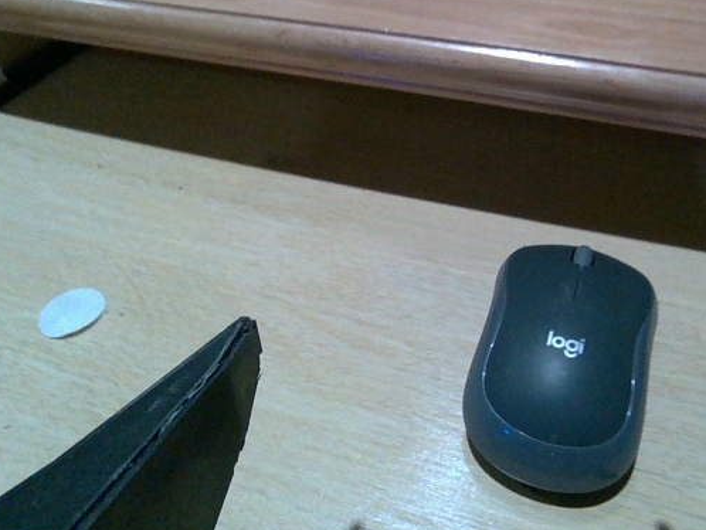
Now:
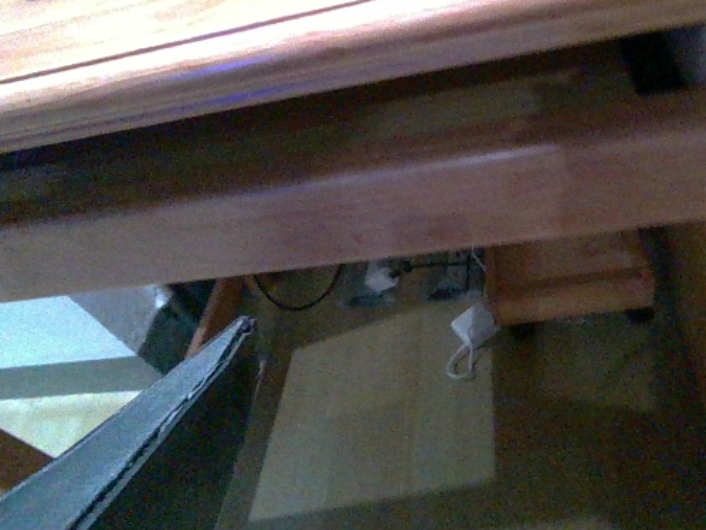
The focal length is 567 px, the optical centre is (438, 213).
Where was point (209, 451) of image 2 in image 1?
on the gripper
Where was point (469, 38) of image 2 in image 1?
out of view
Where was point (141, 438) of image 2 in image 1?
on the gripper
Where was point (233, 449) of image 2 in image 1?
on the gripper
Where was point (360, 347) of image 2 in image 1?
hidden
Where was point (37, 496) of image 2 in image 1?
on the gripper
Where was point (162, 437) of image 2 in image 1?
on the gripper
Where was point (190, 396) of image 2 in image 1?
on the gripper
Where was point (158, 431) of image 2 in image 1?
on the gripper
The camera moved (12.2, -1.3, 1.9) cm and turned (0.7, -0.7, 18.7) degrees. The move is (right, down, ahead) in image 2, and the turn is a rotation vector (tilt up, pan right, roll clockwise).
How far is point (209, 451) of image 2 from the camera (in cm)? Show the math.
In image 1: it moves with the camera, so can't triangulate
Depth ≈ 8.2 cm
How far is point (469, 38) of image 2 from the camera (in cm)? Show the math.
In image 1: out of view, so can't triangulate
Depth ≈ 17.0 cm
